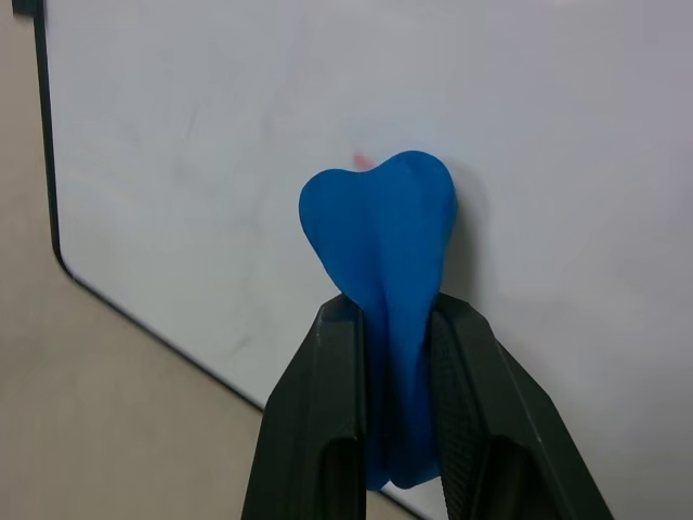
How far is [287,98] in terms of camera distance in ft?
0.377

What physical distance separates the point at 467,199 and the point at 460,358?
0.151 feet

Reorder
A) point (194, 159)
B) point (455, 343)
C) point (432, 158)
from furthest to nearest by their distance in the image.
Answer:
point (194, 159)
point (432, 158)
point (455, 343)

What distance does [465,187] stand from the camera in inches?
4.00

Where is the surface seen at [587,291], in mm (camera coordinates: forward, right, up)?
(93, 54, -7)

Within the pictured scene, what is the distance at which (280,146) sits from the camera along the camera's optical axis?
121mm

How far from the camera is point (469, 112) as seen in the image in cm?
9.7

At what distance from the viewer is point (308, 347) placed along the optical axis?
7.4 centimetres

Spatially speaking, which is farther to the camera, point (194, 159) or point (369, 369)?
point (194, 159)

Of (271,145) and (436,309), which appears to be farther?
(271,145)

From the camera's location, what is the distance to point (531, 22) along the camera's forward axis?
85 millimetres

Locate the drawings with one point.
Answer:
(363,163)

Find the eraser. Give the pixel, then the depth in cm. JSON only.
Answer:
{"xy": [382, 234], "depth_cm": 9.0}

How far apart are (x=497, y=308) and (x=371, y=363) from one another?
0.130 feet

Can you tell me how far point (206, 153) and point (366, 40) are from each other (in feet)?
0.196

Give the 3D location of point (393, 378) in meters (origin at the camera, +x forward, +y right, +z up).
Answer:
(0.081, 0.010, -0.023)

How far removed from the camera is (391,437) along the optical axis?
0.273ft

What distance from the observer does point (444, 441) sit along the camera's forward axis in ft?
0.245
